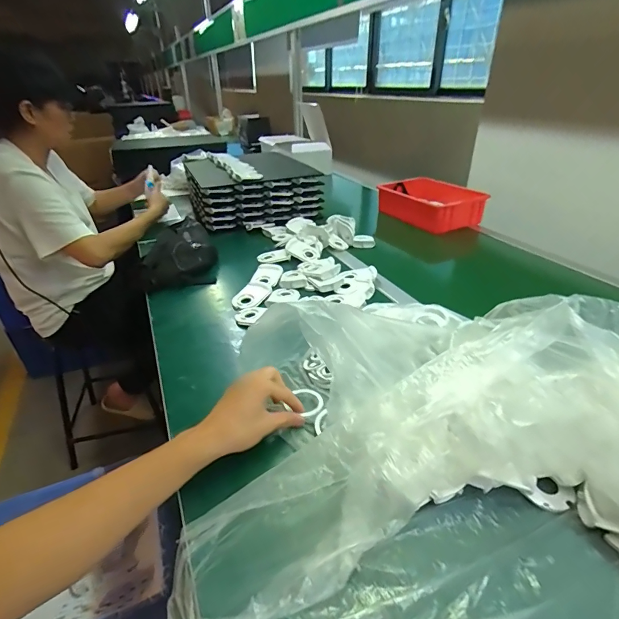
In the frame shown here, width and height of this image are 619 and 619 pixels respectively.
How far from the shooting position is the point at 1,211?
0.93m

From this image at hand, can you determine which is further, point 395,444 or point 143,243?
point 143,243

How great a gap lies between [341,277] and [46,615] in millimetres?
1126

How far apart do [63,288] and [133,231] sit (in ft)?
0.95

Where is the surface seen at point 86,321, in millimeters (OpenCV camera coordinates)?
(-655, 36, 1118)

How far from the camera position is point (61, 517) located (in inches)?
13.59

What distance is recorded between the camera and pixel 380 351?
559 mm

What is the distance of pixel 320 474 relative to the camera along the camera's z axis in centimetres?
37.1

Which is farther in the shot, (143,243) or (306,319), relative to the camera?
(143,243)

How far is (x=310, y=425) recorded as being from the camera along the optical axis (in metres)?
0.48

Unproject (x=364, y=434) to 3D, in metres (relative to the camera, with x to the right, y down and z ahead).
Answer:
(0.056, 0.126, 0.386)

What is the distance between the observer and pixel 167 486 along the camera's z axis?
1.263 ft

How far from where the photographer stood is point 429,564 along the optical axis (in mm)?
343

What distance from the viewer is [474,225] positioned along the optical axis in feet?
3.78

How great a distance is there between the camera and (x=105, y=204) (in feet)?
4.50

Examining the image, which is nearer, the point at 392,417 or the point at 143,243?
the point at 392,417

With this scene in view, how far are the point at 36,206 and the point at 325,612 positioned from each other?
1.04 metres

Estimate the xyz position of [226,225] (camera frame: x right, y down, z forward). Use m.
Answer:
(-0.254, -0.260, 1.172)

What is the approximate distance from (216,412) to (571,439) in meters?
0.37

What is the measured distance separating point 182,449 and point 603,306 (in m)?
0.55

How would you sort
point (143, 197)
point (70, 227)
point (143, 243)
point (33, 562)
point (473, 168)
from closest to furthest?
point (33, 562) < point (70, 227) < point (143, 243) < point (143, 197) < point (473, 168)

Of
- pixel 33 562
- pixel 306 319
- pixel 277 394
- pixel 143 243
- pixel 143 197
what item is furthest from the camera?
pixel 143 197

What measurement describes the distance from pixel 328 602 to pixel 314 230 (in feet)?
2.80
